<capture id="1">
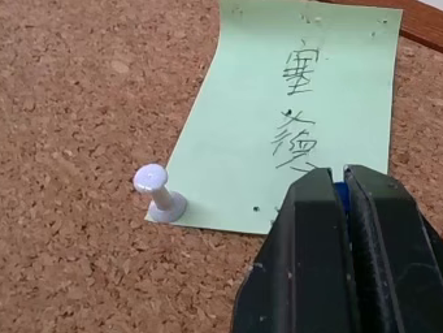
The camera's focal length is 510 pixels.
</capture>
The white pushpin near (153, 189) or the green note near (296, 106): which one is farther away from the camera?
Probably the green note.
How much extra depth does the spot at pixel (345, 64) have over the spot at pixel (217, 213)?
3 centimeters, approximately.
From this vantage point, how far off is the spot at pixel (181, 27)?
I'd estimate 16 centimeters.
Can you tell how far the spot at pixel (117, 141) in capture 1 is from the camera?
Looks like 13 centimeters.
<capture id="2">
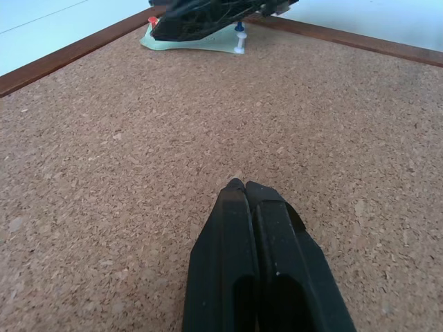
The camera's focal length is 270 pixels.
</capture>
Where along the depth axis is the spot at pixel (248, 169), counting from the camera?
Around 12 centimeters.
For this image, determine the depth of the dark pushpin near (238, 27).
Close to 20 centimeters.
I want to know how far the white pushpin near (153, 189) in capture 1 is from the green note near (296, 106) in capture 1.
The distance is about 5 centimeters.
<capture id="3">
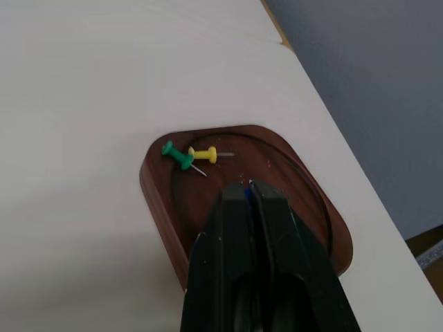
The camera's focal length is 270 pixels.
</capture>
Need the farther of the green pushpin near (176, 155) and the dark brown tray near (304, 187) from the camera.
The dark brown tray is farther.
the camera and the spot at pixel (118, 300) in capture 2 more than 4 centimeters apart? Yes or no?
Yes
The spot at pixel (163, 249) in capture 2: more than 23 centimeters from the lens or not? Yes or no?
No
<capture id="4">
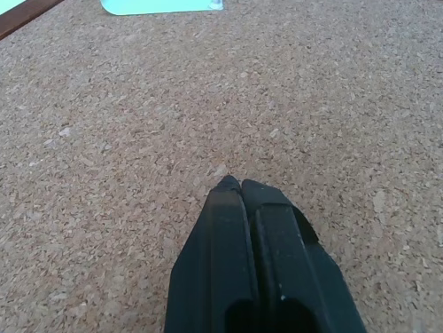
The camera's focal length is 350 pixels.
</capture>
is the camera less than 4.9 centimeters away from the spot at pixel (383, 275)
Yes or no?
No
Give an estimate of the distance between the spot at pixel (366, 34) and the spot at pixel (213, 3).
Approximately 8 centimeters.
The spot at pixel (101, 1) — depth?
It's about 19 centimeters away.
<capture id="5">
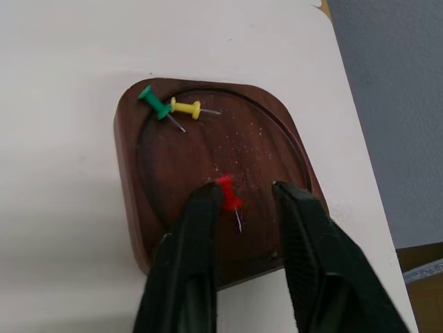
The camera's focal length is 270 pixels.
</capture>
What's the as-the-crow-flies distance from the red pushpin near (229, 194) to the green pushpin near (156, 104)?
Just about 5 centimeters.
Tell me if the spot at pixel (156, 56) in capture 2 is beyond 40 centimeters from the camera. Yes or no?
No
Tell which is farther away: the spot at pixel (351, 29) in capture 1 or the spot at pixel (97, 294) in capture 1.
The spot at pixel (351, 29) in capture 1 sits farther back.
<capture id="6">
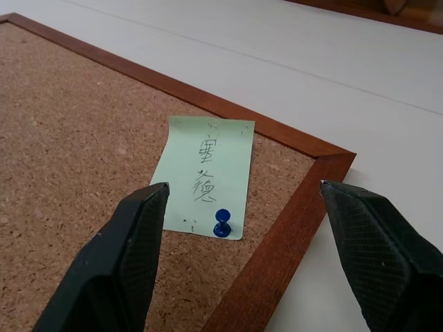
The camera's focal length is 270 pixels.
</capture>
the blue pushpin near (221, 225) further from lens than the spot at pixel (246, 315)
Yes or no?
Yes
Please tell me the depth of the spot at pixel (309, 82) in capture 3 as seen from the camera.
It's roughly 29 centimeters from the lens.
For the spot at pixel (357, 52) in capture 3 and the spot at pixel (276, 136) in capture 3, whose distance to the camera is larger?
That's the spot at pixel (357, 52) in capture 3.
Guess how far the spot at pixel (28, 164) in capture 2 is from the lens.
The camera is 12 centimeters from the spot at pixel (28, 164) in capture 2.
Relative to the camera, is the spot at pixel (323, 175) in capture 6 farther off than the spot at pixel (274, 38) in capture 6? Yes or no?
No
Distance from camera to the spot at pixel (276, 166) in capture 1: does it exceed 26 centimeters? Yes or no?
No
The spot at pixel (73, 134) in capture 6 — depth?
17 centimeters, roughly.
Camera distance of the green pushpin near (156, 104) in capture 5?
Estimated at 12 centimeters.
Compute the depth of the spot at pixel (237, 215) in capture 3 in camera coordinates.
About 7 centimeters from the camera.
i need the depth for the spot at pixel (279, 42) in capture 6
Its depth is about 31 centimeters.
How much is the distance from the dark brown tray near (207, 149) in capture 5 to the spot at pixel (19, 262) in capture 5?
8 centimeters
